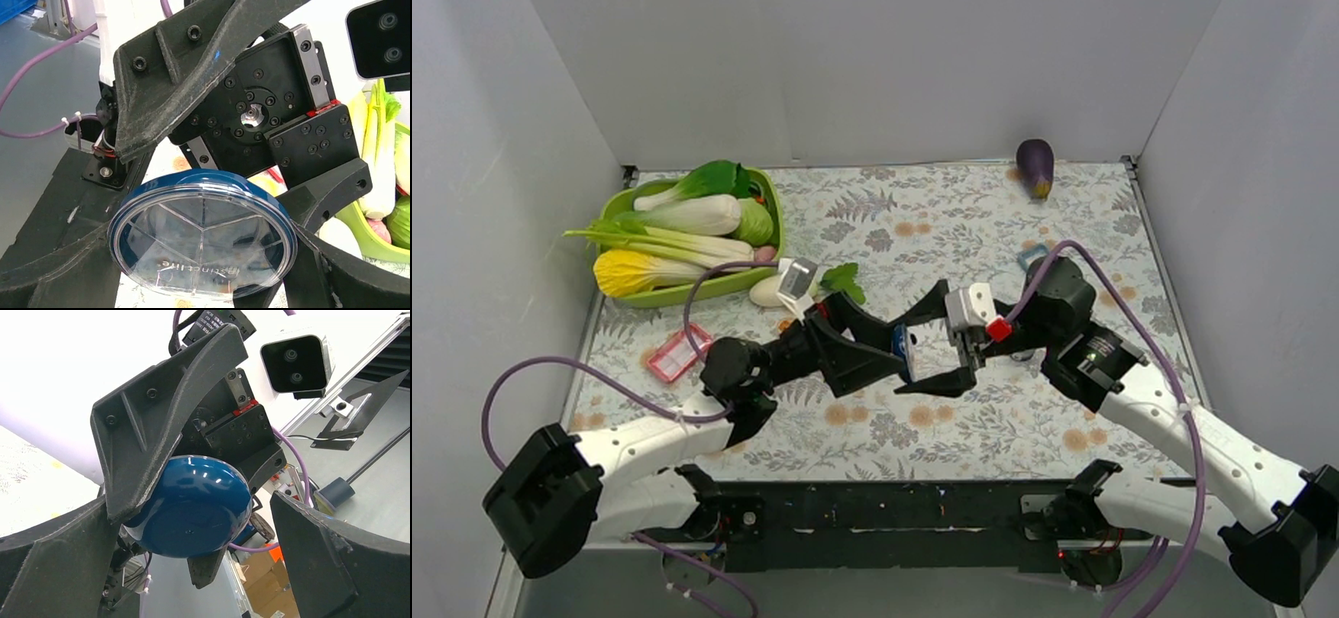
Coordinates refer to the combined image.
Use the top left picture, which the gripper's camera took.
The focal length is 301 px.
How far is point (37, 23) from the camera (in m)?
0.687
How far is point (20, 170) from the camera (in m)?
0.467
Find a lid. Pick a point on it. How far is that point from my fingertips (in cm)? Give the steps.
Where the fingertips would meet: at (203, 224), depth ≈ 14.9 cm
Lid: at (202, 238), depth ≈ 11.0 cm
Forward = object depth - fingertip depth = 11.0 - 14.9 = -3.9 cm
Right of the fingertips ≈ 0.0 cm
Down from the fingertips ≈ 0.0 cm
Straight-line distance = √(forward² + right² + down²) = √((-3.9)² + 0.0² + 0.0²) = 3.9 cm
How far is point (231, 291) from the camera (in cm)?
12.8
